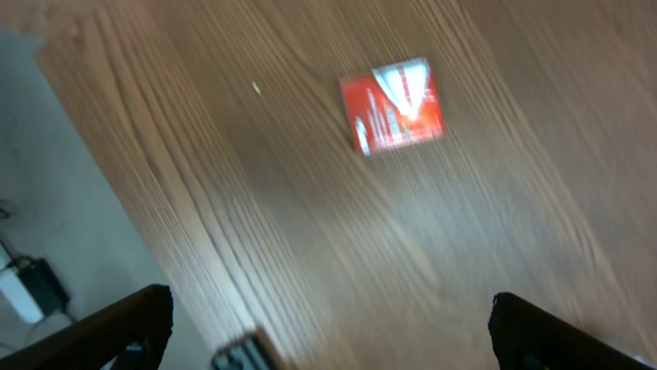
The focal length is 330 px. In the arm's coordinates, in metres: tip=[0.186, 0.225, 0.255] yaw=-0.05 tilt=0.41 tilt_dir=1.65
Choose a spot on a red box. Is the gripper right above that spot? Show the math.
Red box: pixel (391, 97)
Where the gripper would land: (341, 206)
Gap right in the picture ≈ 0.047 m
Gap up in the picture ≈ 0.109 m
Picture right, in the arm's axes = (cos(yaw), sin(yaw)) = (cos(-0.05), sin(-0.05)) = (0.999, -0.050)
Picture up, in the arm's axes = (-sin(yaw), cos(yaw)) = (0.050, 0.999)
Move = gap right × picture right + gap up × picture up = 0.047 × (0.999, -0.050) + 0.109 × (0.050, 0.999) = (0.052, 0.107) m
Goal = tip + move = (0.186, 0.225) + (0.052, 0.107) = (0.238, 0.332) m
Distance to move = √(0.052² + 0.107²) = 0.119 m
Lined up (within 0.02 m)? 0.119 ≥ 0.02, so no
